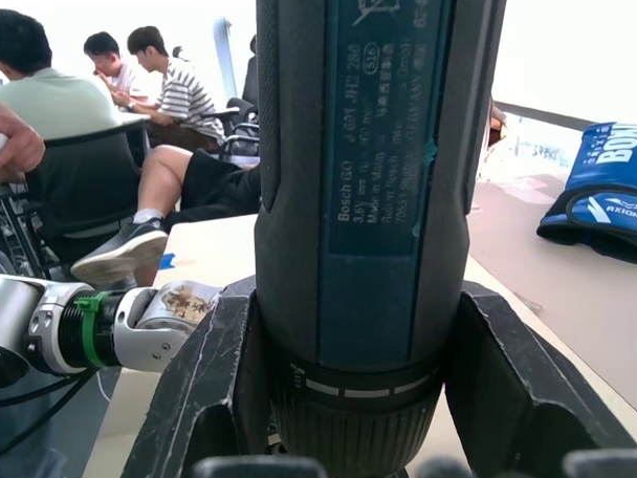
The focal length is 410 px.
What is the depth value of the spot at <612, 374>? Roughly is fine. Don't use digits. -> twelve inches
How far is it from the spot at <330, 220> over to the spot at <125, 275>? Roughly is fine. Don't use digits. -> forty-nine inches
Which is nearer in depth, the spot at <413, 268> or the spot at <608, 194>? -> the spot at <413, 268>
